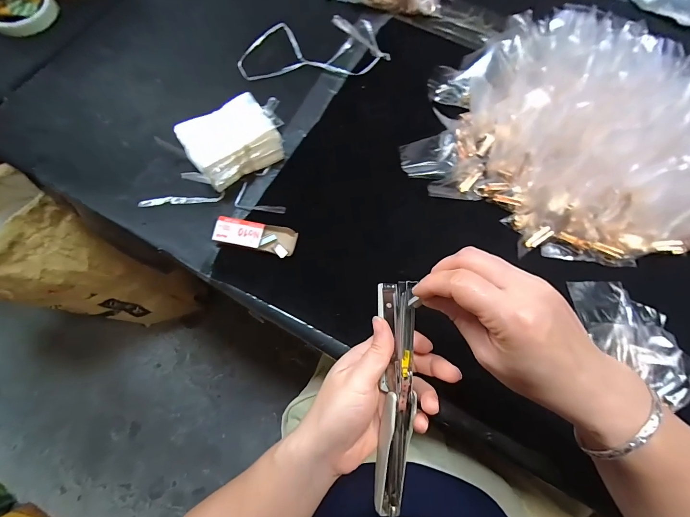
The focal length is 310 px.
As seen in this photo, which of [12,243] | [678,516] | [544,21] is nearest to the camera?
[678,516]

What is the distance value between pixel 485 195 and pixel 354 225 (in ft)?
0.535

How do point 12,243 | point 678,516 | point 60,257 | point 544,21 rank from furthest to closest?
point 60,257 → point 12,243 → point 544,21 → point 678,516

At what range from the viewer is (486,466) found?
1.280ft

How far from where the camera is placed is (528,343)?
17.6cm

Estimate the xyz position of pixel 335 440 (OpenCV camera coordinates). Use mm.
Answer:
(-7, 135, 232)

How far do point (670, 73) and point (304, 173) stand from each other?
457 millimetres

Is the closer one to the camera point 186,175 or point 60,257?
point 186,175

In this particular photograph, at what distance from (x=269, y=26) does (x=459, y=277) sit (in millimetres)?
453

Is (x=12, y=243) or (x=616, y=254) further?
(x=12, y=243)

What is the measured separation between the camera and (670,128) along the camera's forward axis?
345 millimetres

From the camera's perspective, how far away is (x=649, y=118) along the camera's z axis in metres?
0.348

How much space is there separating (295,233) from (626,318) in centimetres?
36.1

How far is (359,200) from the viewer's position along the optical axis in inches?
14.43

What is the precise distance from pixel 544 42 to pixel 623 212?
0.240m

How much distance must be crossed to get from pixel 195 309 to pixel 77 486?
0.587 metres

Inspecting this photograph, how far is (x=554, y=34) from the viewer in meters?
0.402

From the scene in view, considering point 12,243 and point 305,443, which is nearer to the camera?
point 305,443

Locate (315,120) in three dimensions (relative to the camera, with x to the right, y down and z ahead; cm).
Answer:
(-3.8, -18.0, 40.9)

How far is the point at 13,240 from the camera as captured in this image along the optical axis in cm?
55.5

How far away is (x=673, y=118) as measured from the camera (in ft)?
1.146

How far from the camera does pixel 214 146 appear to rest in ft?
1.129

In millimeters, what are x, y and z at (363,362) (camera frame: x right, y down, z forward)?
(14, 83, 250)
